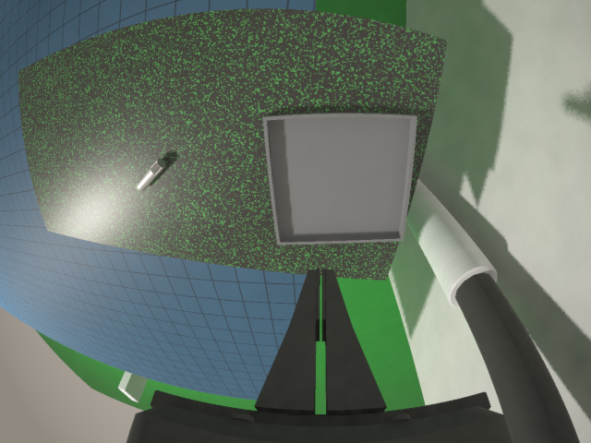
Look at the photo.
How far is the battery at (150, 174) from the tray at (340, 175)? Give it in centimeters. 22.1 centimeters
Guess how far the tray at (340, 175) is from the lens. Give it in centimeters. 27.1 centimeters
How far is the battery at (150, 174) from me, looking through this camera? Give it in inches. 10.8 inches
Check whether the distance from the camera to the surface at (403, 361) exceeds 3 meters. No
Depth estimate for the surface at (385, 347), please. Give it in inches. 62.1 inches
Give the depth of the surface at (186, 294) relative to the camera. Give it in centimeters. 39.1 centimeters
